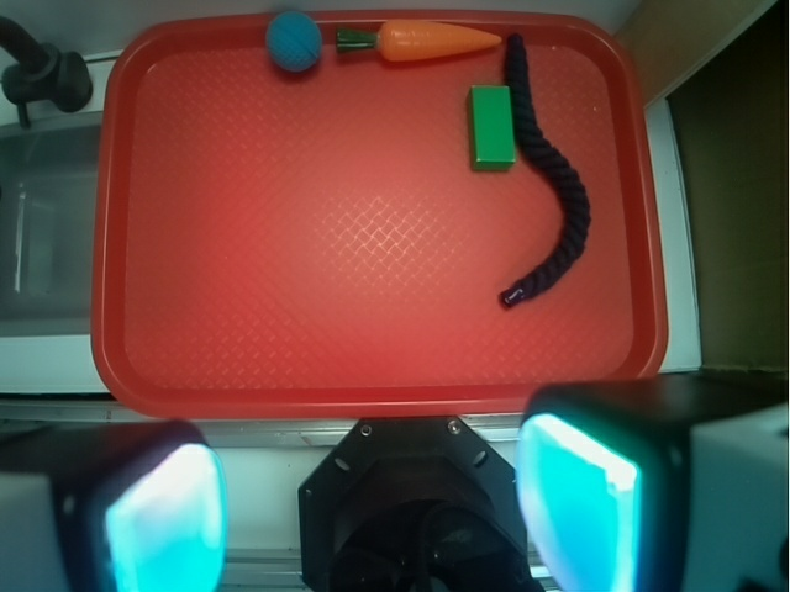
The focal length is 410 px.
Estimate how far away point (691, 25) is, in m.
0.24
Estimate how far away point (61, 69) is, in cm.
27.6
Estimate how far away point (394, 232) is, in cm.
29.7
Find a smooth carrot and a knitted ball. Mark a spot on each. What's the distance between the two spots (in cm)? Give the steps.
Smooth carrot: pixel (438, 42), depth ≈ 29.2 cm
Knitted ball: pixel (295, 42), depth ≈ 27.9 cm
Difference across the image ≈ 10.3 cm
Depth difference = 29.2 − 27.9 = 1.3 cm
Distance = √(difference across the image² + depth difference²) = √(10.3² + 1.3²) = 10.4 cm
